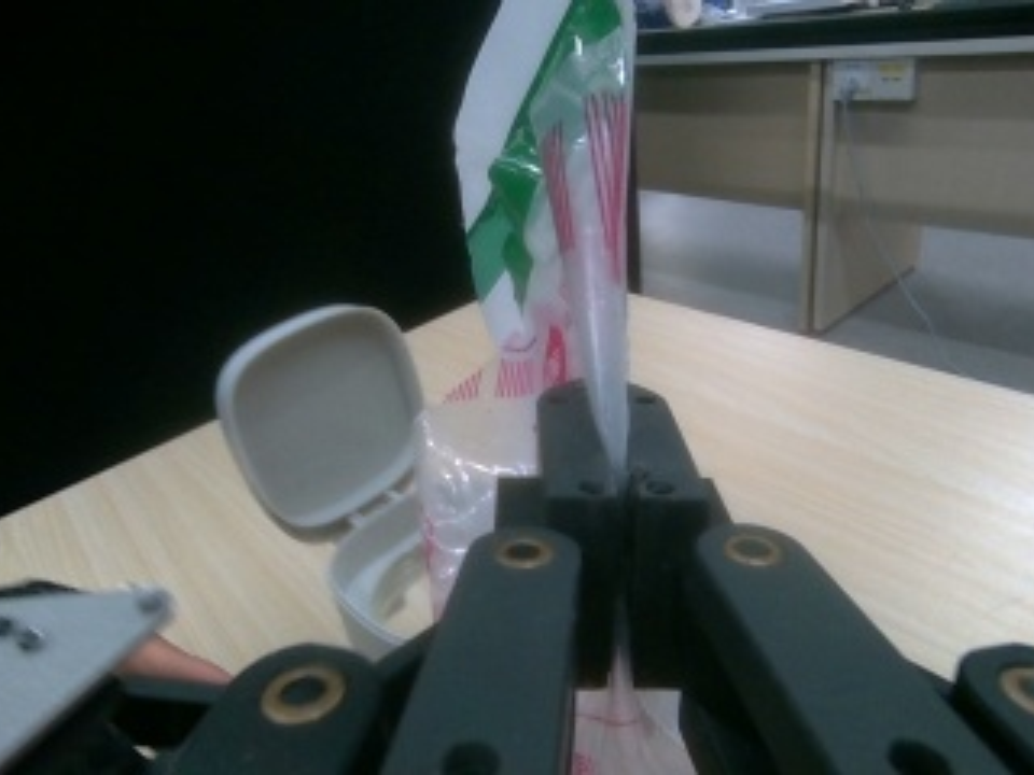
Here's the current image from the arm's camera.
Please work out how wide the lid @ (318,385) is. Report lengths in inches. 2.9 inches
